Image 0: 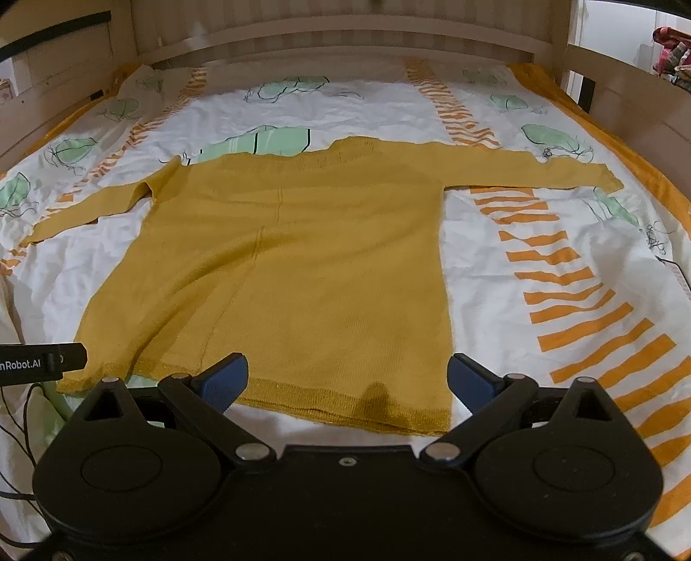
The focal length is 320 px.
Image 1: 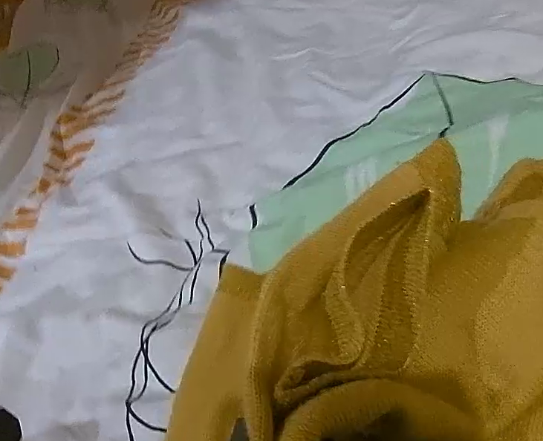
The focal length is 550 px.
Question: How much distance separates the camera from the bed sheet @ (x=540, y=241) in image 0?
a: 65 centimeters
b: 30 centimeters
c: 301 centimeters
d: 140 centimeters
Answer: b

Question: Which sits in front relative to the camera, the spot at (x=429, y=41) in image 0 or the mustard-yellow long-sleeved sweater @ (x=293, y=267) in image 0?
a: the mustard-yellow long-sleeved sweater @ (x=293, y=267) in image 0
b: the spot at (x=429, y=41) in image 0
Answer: a

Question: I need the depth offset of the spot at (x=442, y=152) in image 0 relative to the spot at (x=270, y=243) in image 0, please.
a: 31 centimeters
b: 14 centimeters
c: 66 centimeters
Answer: b

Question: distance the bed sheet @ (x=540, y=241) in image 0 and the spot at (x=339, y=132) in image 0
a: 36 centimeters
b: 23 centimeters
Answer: a

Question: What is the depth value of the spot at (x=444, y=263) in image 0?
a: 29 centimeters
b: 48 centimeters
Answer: a

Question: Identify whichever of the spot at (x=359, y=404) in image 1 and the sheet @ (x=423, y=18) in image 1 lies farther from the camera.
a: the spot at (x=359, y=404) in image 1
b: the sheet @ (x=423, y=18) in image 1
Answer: b

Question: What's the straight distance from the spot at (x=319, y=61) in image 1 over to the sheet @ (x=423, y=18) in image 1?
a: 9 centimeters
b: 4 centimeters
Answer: a

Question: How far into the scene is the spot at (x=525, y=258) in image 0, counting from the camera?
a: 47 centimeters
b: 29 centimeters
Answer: b

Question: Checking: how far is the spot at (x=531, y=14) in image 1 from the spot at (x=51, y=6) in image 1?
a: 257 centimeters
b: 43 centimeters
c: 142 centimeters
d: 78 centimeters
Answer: d

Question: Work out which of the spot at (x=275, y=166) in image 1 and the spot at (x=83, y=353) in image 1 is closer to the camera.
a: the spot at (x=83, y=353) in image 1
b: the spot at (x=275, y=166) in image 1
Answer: a

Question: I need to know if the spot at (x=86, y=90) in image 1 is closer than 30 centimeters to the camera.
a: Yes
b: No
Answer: b

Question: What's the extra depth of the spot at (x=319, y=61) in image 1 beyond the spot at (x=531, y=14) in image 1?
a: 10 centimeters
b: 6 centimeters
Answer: a

